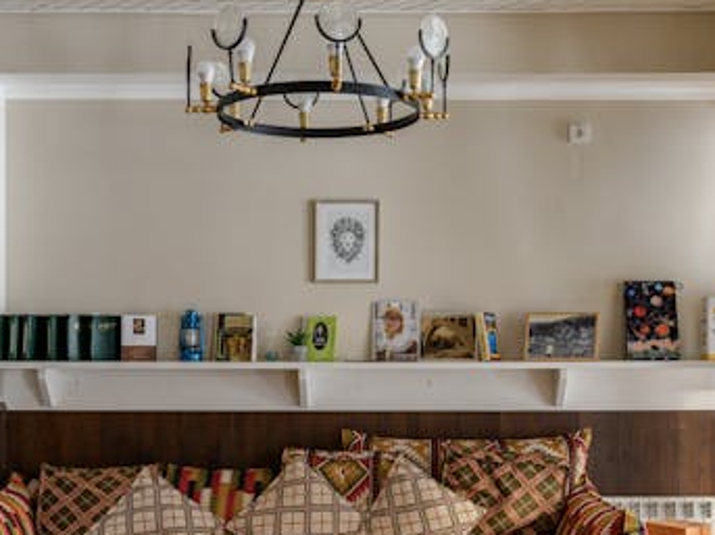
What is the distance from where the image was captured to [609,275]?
5.74m

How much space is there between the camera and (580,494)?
517cm

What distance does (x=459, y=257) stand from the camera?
573 centimetres

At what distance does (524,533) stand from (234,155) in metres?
2.17

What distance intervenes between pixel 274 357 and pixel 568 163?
1641mm

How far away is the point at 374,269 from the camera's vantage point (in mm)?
5685

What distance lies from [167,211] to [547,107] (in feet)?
6.01

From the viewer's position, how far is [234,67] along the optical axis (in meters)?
3.94

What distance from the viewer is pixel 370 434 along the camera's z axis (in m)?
5.58

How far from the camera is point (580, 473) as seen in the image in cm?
531

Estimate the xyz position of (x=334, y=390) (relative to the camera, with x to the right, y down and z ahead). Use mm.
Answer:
(-107, 571, 5629)

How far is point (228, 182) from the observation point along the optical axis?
18.7 feet

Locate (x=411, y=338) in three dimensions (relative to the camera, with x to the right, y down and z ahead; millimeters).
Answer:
(249, 330, 5644)

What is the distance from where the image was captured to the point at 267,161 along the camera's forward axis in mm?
5722

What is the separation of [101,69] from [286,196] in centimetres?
101

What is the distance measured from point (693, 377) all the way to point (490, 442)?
1.00 m

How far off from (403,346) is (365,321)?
0.21 meters

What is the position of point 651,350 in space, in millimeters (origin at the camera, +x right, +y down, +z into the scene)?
(1341, 384, 5616)
